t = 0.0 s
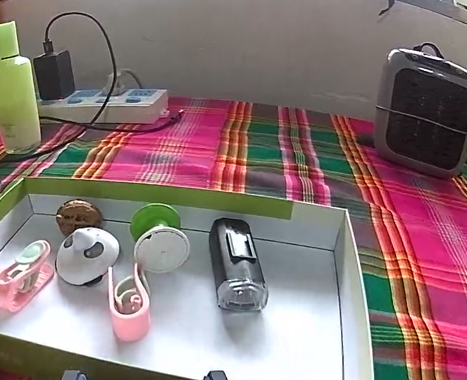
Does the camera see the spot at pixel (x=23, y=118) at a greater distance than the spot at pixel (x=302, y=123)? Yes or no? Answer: no
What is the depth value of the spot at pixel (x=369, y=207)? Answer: approximately 328 mm
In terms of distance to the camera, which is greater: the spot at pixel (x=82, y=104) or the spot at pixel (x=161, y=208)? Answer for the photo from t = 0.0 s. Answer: the spot at pixel (x=82, y=104)
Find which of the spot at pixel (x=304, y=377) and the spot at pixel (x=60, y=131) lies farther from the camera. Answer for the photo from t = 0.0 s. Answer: the spot at pixel (x=60, y=131)
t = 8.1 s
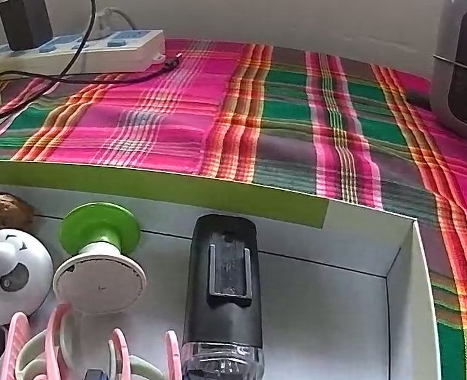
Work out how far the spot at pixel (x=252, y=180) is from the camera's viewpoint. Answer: approximately 217 mm
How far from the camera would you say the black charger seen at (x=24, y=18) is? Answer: approximately 356 mm
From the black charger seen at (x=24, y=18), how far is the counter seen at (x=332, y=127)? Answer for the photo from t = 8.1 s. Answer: approximately 330 mm
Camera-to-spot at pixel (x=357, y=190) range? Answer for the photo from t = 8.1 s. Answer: approximately 217 mm
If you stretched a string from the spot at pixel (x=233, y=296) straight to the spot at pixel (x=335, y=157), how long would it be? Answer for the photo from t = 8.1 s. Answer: approximately 141 mm
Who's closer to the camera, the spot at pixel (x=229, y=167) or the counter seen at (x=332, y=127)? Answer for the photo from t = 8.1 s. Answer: the spot at pixel (x=229, y=167)
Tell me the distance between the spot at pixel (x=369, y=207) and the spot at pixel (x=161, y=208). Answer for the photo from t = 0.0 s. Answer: approximately 184 mm
